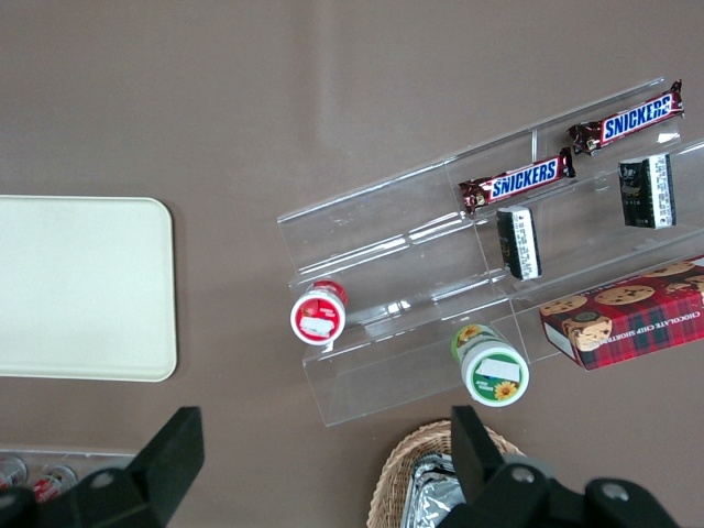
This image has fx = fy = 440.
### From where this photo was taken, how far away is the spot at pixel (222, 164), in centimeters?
57.6

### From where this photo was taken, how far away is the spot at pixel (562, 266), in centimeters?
56.2

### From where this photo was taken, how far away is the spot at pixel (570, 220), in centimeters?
56.0

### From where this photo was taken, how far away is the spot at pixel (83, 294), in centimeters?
61.8

